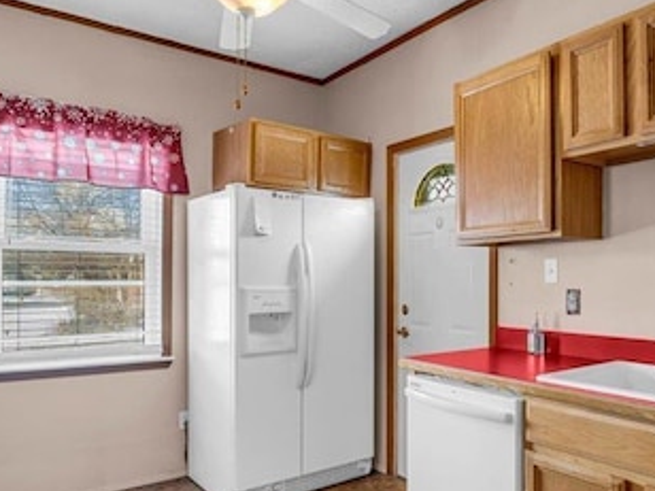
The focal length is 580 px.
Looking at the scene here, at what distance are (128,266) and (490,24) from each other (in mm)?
2575

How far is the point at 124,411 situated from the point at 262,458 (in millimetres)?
960

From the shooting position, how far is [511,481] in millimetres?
1940

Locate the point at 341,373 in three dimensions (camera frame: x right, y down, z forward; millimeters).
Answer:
(108, 799, 3624)

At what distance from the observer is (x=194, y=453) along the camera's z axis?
12.4ft

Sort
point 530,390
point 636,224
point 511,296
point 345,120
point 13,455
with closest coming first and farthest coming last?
1. point 530,390
2. point 636,224
3. point 511,296
4. point 13,455
5. point 345,120

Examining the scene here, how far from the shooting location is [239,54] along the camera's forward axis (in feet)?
13.5

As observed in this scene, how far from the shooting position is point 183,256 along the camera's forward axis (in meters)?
3.94

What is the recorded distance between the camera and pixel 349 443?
3.63 metres

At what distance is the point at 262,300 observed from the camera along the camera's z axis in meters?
3.37

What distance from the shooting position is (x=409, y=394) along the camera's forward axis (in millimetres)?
2426

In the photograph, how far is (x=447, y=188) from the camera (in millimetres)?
3411

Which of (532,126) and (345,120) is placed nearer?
(532,126)

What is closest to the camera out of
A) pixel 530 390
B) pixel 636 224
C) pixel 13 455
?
pixel 530 390

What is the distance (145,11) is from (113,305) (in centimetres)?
172

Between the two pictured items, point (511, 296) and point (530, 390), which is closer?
point (530, 390)

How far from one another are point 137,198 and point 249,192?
90cm

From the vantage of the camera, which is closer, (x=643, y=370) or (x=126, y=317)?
(x=643, y=370)

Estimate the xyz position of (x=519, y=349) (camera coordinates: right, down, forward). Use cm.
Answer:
(97, 52, 276)

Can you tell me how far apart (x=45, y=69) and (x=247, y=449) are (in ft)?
7.92

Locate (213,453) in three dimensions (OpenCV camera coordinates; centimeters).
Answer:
(-63, 122, 351)

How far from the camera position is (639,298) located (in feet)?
7.29

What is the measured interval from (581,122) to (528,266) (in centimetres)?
84
